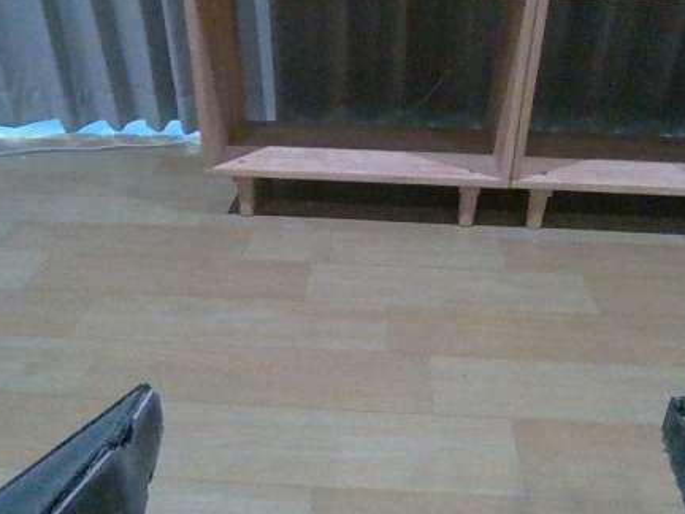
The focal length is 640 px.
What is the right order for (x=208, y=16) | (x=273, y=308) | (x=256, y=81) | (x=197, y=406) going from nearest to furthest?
(x=197, y=406) → (x=273, y=308) → (x=208, y=16) → (x=256, y=81)

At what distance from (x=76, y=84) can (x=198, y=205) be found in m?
0.66

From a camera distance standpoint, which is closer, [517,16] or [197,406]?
[197,406]

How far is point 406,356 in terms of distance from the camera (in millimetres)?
927

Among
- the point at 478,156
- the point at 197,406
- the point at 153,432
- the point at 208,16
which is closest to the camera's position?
the point at 153,432

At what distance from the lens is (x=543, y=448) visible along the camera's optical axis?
774mm

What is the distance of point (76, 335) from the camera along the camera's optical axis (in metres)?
0.96

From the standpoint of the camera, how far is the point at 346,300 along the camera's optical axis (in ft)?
3.44

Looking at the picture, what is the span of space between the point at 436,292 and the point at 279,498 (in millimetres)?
478

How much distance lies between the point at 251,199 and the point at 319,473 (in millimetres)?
720

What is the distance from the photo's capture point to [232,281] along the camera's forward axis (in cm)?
109.6

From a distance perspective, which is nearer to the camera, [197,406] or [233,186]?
[197,406]

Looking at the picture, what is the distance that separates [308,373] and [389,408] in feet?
0.42

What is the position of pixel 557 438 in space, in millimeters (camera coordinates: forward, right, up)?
(787, 273, -230)

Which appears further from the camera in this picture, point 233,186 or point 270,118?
point 270,118

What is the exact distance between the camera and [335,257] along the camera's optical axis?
1.17 meters

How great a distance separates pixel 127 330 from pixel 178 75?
0.93 metres

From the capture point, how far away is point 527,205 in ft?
4.50

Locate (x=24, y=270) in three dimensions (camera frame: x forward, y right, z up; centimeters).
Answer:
(112.2, -56.1, -2.4)

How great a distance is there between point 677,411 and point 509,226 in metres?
1.23

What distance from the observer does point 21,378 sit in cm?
87.6

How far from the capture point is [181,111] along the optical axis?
1731 millimetres

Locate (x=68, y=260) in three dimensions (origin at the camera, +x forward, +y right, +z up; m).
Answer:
(1.157, -0.497, -0.008)
